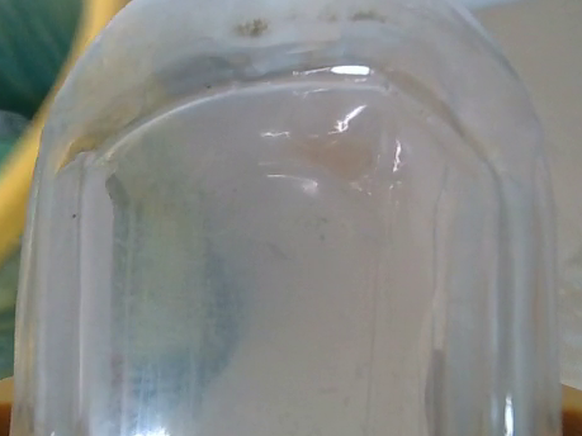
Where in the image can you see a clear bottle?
[291, 274]

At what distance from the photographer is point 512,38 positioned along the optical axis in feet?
1.751

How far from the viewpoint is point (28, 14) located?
0.299 m

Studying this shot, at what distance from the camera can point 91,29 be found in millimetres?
187

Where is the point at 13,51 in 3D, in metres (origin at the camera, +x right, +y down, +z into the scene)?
(-0.187, -0.112, 0.323)

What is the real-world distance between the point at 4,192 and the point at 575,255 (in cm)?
40.7

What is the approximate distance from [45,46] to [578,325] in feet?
1.399

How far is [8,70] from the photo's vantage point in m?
0.334

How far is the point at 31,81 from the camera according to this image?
0.342 meters

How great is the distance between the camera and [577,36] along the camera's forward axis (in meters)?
0.516

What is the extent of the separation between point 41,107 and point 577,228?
0.433 m

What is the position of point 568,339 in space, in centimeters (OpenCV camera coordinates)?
(20.4, 8.9, 37.6)

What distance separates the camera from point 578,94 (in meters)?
0.480

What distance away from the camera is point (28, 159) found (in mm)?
158
